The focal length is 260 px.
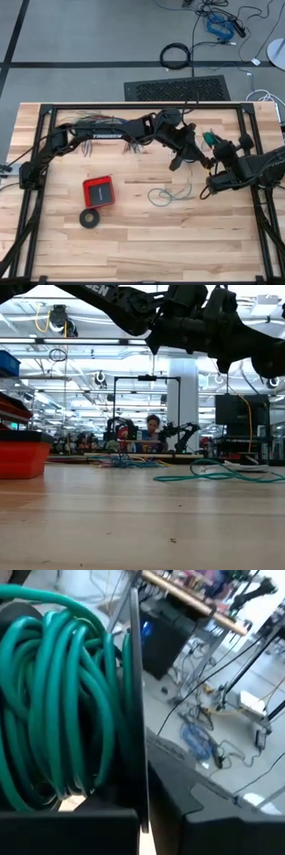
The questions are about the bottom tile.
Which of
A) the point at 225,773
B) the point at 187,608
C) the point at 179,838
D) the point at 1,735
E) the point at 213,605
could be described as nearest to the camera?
the point at 179,838

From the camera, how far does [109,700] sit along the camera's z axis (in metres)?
0.088

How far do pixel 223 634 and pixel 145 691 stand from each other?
0.871 meters

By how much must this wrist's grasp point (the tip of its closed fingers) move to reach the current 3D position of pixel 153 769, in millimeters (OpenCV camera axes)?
(3, 0, -26)

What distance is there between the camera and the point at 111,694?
0.290 feet

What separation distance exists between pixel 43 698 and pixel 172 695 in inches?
91.83

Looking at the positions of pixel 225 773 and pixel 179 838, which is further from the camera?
pixel 225 773

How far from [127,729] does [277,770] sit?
2.579 m

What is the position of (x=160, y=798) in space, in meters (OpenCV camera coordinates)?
(0.005, 0.025, 0.076)

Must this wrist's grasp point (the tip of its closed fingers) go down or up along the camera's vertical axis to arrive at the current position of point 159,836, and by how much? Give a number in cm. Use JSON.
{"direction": "down", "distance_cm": 1.9}

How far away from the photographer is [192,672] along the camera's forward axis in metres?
2.733

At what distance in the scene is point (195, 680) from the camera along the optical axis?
8.719 ft

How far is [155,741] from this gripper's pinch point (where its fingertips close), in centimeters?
66.6

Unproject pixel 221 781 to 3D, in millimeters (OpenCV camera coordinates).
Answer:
(535, 471, 1794)

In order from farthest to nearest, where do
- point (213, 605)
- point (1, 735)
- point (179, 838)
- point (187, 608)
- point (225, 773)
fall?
point (187, 608), point (213, 605), point (225, 773), point (1, 735), point (179, 838)

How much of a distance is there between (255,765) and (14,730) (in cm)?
236.8

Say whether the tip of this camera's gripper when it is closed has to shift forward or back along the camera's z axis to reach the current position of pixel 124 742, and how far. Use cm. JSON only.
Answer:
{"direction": "back", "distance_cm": 2.1}

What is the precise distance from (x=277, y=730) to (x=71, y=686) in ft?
10.947

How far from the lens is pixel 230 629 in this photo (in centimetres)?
208.9

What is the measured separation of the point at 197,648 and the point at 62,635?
2.570 metres

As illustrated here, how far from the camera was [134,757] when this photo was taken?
9.1 centimetres

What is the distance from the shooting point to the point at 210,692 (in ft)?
9.395

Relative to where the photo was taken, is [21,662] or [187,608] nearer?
[21,662]

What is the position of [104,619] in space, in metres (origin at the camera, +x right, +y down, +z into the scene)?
(-0.454, -1.086, 2.967)

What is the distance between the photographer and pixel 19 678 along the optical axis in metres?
0.087

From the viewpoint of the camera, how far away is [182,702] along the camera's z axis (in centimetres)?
237.5

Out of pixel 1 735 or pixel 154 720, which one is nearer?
pixel 1 735
